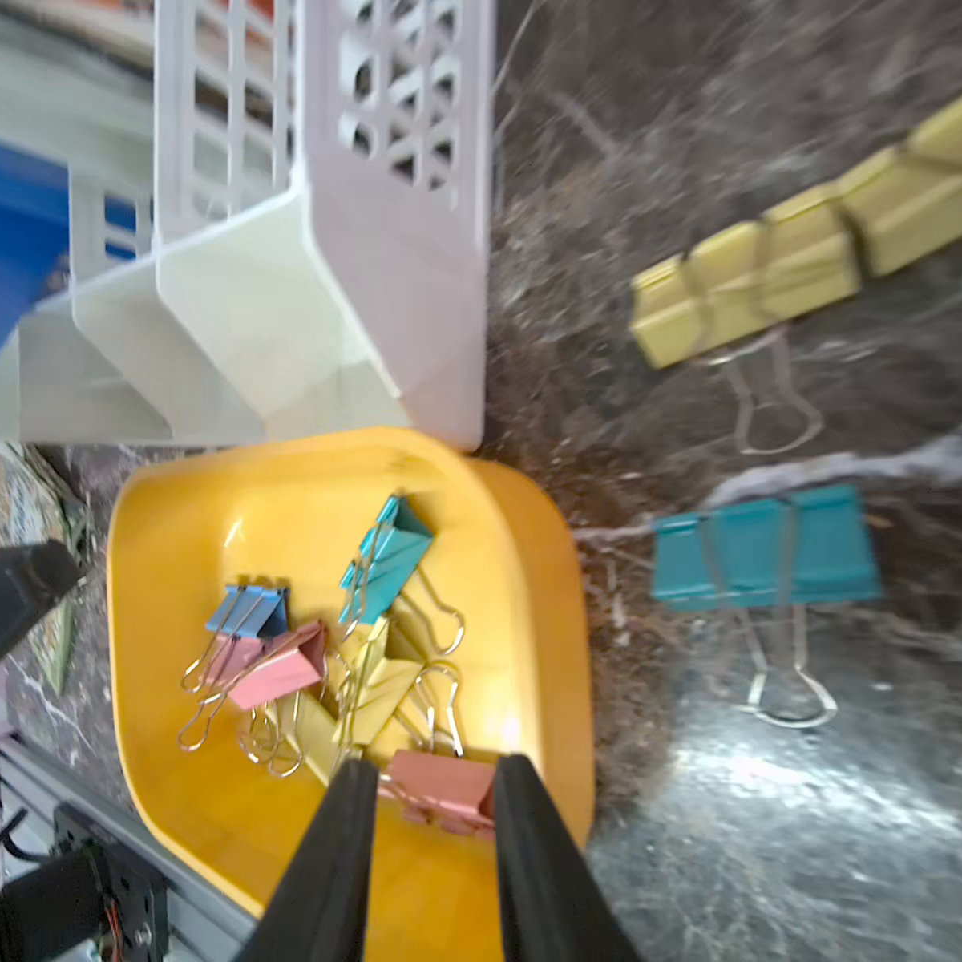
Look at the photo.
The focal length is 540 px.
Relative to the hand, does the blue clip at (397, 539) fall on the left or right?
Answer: Left.
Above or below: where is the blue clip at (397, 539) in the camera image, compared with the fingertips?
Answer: Above.
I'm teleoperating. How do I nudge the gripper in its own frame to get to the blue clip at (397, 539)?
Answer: Left 1.4 cm; down 3.1 cm; forward 12.7 cm.
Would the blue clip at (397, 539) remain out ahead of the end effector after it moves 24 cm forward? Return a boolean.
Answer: False
